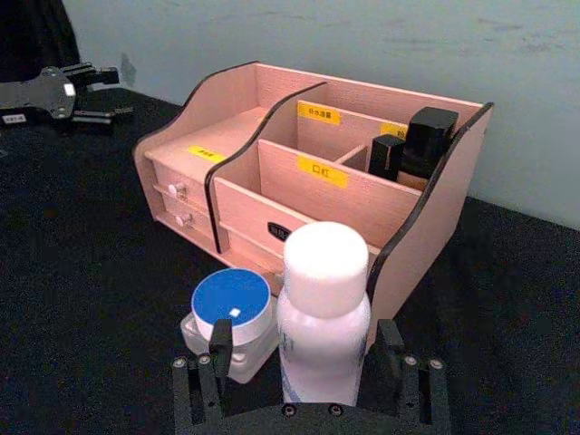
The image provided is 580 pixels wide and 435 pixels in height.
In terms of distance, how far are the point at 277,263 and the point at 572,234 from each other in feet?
1.008

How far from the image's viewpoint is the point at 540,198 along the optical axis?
0.393 meters

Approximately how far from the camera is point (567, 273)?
0.321m

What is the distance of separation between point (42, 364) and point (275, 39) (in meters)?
0.478

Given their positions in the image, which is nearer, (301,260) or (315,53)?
(301,260)

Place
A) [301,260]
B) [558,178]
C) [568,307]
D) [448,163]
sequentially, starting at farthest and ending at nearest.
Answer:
[558,178], [568,307], [448,163], [301,260]

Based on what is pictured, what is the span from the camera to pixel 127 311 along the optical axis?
305mm

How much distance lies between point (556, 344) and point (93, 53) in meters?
1.041

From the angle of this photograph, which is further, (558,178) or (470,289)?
(558,178)

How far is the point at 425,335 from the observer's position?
27.5 centimetres

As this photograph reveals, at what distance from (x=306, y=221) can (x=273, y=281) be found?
92 mm

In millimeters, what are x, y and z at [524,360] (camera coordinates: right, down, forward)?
(171, 103, 254)

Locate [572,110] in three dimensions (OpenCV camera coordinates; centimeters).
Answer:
(27.3, -10.3, 33.8)

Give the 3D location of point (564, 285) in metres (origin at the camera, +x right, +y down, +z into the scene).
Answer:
(0.243, 0.060, 0.309)

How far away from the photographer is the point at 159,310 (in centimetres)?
30.5

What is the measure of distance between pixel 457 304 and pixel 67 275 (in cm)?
35.7

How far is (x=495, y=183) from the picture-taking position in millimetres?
417

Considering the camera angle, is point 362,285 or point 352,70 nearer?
point 362,285

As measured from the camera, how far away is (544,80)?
34.1 centimetres

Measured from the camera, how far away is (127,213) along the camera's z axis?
42.4cm

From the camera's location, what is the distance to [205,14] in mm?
579

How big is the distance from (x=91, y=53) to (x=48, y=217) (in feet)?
2.137

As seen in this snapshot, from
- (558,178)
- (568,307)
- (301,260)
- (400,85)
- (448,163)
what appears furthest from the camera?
(400,85)
